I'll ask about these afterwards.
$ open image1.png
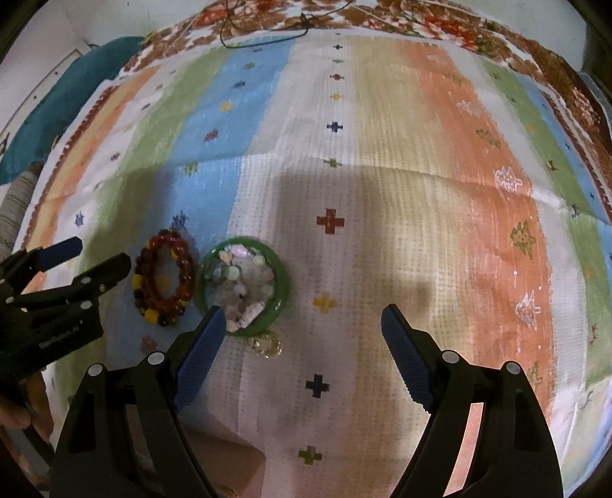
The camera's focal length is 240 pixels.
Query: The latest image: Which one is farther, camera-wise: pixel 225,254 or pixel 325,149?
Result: pixel 325,149
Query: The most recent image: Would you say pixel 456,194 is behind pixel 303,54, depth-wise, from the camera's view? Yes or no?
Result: No.
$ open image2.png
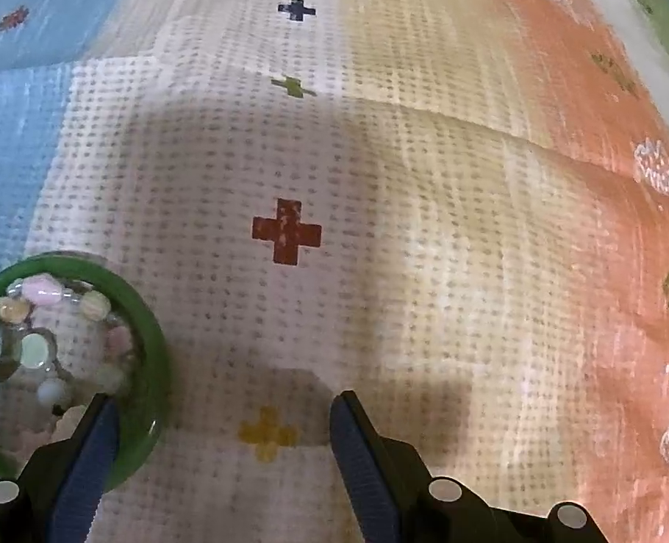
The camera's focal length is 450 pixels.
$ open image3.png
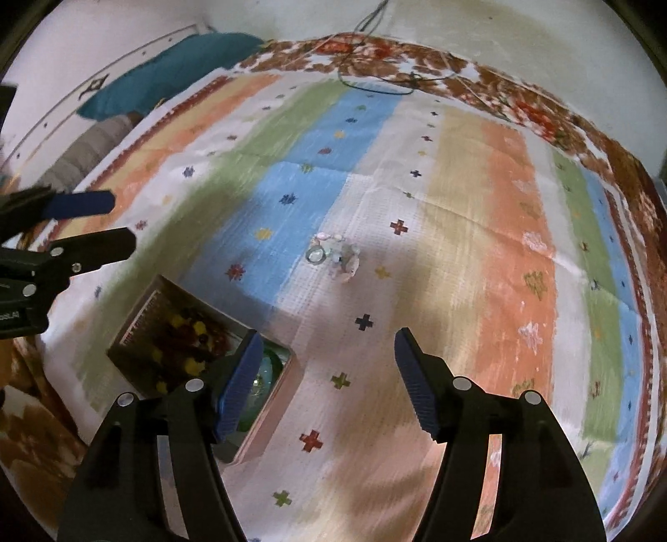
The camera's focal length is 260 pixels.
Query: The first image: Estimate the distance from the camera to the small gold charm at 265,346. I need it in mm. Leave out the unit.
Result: 153
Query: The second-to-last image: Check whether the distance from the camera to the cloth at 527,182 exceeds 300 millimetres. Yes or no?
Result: No.
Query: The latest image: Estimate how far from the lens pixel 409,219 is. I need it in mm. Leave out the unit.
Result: 286
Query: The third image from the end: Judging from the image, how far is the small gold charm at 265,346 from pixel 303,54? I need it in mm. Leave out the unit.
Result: 416
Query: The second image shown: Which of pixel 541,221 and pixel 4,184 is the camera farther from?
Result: pixel 541,221
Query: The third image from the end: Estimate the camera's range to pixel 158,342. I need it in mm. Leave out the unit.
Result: 161
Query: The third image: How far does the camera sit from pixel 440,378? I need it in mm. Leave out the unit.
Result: 78
